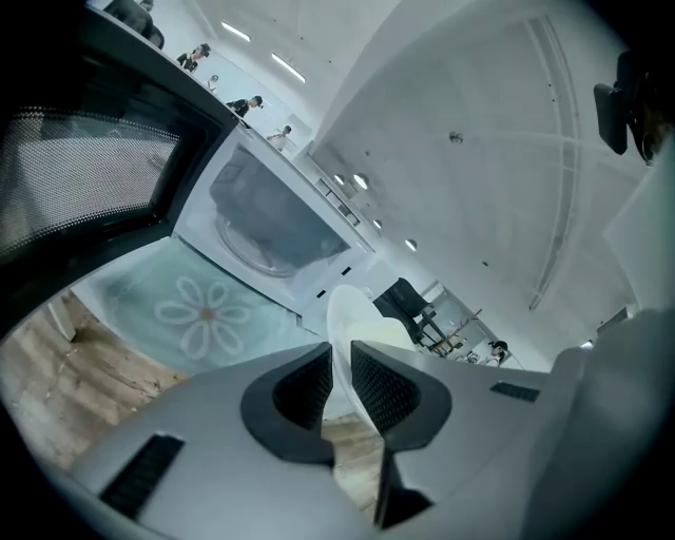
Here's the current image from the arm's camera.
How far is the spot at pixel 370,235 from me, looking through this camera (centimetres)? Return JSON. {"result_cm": 629.9}
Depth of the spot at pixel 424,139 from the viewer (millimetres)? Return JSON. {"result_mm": 2219}
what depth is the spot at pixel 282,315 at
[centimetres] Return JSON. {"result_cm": 34.2}
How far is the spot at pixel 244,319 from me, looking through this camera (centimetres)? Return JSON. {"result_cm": 25.8}
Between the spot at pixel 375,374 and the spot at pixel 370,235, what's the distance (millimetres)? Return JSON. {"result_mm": 6467}
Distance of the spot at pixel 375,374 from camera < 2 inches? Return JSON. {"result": false}
